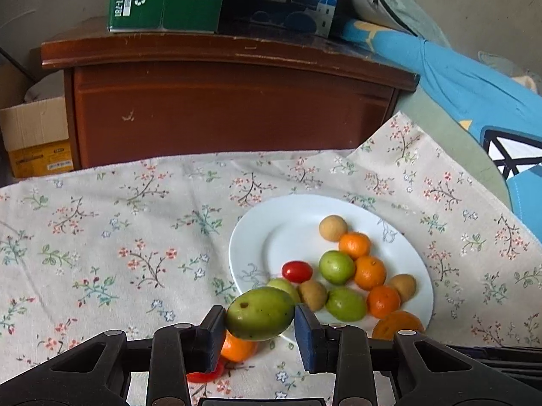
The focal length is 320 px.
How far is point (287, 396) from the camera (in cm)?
20.5
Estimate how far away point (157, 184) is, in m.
0.347
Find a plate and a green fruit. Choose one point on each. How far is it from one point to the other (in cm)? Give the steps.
Plate: pixel (279, 230), depth ≈ 32.4 cm
Green fruit: pixel (260, 313), depth ≈ 14.3 cm
Gap in the image plane ≈ 4.4 cm
Depth gap = 32.4 − 14.3 = 18.1 cm
Distance = √(gap in the image plane² + depth gap²) = √(4.4² + 18.1²) = 18.6 cm
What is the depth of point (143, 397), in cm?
18.4
